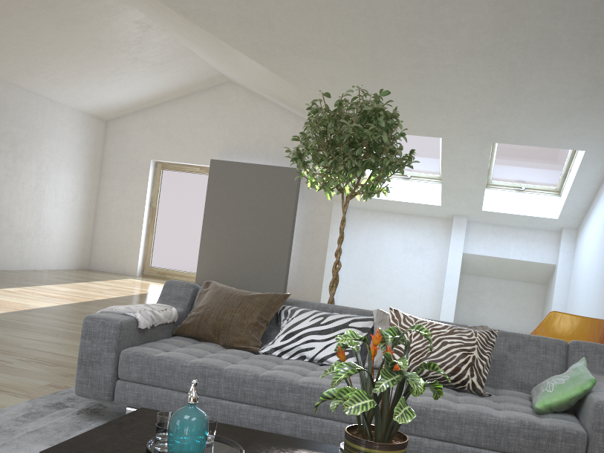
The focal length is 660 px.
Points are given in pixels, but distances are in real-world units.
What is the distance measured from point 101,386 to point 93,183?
9.70 metres

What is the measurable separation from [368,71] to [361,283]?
13.2 ft

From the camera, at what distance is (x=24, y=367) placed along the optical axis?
4.21 metres

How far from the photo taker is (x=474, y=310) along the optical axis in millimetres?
10627

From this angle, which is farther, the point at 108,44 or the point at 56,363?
the point at 108,44

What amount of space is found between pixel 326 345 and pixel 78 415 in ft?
4.24

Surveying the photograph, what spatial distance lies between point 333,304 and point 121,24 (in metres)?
6.57

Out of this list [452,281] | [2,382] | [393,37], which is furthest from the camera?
[452,281]

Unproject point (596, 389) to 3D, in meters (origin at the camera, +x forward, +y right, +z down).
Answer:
(2.81, 1.29, 0.71)

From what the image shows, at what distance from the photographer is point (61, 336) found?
212 inches

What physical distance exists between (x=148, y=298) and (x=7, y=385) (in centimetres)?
510

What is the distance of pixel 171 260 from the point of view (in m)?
12.2

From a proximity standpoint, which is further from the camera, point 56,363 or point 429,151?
point 429,151

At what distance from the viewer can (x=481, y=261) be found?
10064 mm

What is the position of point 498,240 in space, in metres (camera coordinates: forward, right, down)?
(9.78, 2.94, 0.22)

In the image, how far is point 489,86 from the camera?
6.90m

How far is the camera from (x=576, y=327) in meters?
5.26

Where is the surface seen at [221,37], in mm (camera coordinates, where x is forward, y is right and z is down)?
(7173, -850, -2006)

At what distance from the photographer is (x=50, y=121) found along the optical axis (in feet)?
35.8

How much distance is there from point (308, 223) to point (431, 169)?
268 centimetres

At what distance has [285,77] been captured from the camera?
7.58 meters

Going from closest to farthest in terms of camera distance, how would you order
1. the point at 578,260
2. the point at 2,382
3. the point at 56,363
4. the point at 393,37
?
1. the point at 2,382
2. the point at 56,363
3. the point at 393,37
4. the point at 578,260
